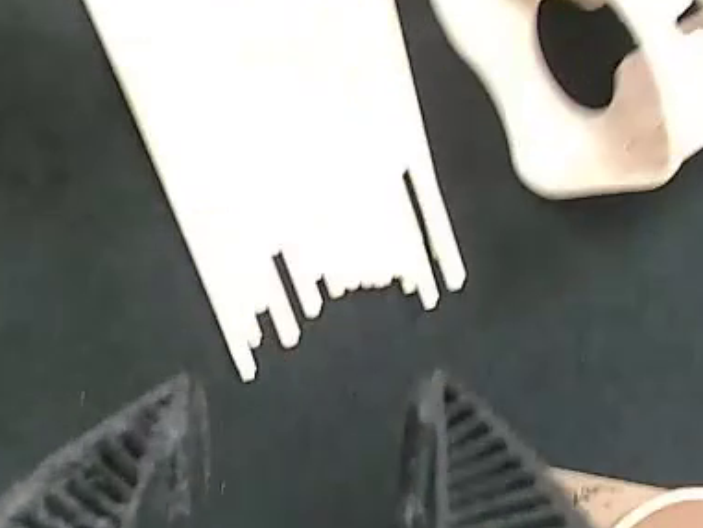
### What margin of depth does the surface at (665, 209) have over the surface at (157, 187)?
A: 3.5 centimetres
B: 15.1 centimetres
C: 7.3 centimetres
C

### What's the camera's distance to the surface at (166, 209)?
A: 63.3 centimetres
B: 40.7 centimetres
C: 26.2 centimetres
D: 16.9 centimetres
C

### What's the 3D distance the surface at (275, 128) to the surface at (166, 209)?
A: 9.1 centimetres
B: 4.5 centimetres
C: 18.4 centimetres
B

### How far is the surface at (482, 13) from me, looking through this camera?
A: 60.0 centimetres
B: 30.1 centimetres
B

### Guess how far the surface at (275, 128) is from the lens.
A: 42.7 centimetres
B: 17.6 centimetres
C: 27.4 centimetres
C

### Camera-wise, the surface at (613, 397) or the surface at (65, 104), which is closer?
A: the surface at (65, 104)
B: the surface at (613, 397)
A

